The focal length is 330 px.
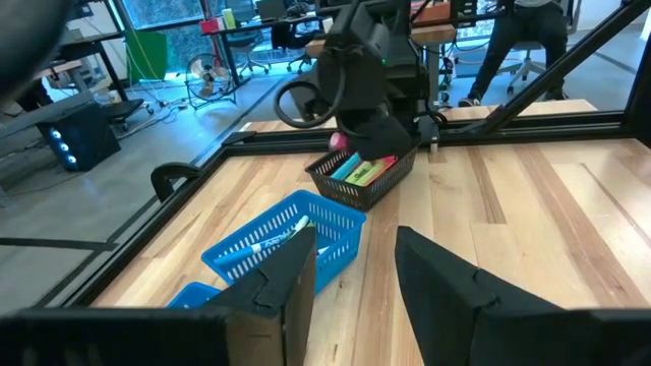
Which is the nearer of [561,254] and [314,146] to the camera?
[561,254]

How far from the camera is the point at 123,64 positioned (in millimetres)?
4757

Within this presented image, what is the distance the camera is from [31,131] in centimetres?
320.7

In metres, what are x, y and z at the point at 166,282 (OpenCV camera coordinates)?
(-0.202, 0.120, 0.410)

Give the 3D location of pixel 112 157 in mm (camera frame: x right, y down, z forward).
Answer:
(-2134, -288, 3242)

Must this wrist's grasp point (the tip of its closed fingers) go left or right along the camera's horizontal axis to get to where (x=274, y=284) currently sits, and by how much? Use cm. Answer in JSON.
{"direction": "left", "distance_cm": 2.1}

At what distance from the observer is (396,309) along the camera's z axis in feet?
1.067

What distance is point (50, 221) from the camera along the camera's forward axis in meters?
2.360

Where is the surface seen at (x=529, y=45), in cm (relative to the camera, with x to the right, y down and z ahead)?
(133.5, -93.2, 215.8)

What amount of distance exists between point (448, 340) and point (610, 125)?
637 millimetres

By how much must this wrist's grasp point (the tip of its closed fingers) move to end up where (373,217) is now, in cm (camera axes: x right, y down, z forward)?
(5.3, 2.3, 34.3)

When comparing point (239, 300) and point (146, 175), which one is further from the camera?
point (146, 175)

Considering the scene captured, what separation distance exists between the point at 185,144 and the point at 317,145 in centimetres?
289.8

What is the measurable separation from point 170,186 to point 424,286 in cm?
62.5

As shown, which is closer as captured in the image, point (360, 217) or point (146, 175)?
point (360, 217)

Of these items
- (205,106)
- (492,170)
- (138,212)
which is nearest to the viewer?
(492,170)

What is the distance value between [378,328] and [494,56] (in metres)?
2.479

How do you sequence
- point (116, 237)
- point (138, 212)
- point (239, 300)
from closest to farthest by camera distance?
point (239, 300) → point (116, 237) → point (138, 212)

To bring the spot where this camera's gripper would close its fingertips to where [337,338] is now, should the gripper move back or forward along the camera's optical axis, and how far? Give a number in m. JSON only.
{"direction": "forward", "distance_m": 0.200}

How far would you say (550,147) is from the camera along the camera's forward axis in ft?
1.739

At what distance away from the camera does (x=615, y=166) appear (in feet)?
1.521

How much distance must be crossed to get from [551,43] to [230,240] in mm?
2470

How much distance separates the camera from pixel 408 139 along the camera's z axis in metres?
0.378

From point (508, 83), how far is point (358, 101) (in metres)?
3.251

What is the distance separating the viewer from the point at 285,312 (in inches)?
2.42

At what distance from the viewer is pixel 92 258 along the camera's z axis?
188.6cm

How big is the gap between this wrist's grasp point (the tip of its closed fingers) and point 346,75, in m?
0.215
